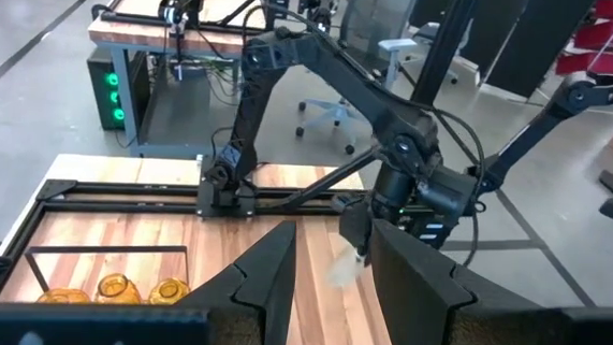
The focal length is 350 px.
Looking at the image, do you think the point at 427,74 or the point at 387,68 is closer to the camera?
the point at 427,74

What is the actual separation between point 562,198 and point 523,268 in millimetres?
987

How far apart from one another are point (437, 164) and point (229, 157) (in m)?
0.396

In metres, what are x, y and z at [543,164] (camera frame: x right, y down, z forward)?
(2.033, -0.065, 2.957)

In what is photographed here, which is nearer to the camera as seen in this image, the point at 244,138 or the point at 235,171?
the point at 244,138

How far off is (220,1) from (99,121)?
1.198 meters

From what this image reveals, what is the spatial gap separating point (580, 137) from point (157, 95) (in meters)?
3.997

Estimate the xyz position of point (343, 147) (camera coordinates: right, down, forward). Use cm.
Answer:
(25.9, -17.6, 248.6)

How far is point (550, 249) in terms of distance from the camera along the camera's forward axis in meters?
2.161

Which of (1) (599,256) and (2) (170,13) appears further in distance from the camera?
(1) (599,256)

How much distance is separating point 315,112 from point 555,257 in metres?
1.914

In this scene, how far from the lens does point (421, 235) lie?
0.906 meters

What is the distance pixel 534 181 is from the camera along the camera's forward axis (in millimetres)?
2737

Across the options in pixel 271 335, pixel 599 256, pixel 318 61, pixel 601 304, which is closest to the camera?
pixel 271 335

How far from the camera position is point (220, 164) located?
0.714m

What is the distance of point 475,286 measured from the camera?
6.5cm

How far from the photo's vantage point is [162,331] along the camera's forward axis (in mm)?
35

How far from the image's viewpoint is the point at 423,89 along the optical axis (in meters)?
0.638

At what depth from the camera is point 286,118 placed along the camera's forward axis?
8.779 ft

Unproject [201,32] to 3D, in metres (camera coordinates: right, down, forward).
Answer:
(-0.492, -0.652, 1.622)

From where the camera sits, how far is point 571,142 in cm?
340.4

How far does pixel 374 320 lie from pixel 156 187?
550 mm

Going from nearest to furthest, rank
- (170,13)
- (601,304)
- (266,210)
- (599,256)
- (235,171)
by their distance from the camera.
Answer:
1. (235,171)
2. (266,210)
3. (170,13)
4. (601,304)
5. (599,256)
